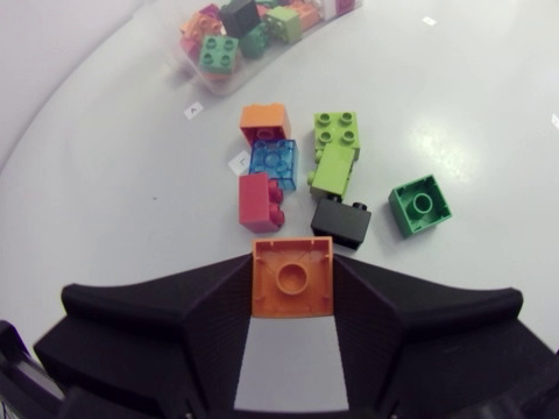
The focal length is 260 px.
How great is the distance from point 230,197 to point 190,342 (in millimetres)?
159

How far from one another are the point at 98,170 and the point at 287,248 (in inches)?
10.07

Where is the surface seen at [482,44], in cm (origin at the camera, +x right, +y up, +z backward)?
(24.2, 19.2, -19.7)

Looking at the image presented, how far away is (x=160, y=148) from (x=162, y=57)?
6.08 inches

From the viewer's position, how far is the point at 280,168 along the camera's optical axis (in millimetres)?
178

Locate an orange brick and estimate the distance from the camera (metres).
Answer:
(292, 277), 0.101 metres

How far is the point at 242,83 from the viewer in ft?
0.747

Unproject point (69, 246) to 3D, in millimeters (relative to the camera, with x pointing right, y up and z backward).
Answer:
(-234, -46, -224)

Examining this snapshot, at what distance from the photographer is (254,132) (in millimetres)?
191

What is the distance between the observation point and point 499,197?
155 millimetres

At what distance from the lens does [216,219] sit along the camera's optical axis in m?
0.196

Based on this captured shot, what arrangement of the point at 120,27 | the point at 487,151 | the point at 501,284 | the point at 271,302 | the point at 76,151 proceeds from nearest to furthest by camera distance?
the point at 271,302, the point at 501,284, the point at 487,151, the point at 76,151, the point at 120,27

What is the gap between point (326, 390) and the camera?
0.479ft

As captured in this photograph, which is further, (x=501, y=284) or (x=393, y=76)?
(x=393, y=76)

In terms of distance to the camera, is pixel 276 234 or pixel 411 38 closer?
pixel 276 234

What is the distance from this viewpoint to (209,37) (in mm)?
163

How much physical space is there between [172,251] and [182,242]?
11 mm

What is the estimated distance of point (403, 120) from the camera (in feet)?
0.622
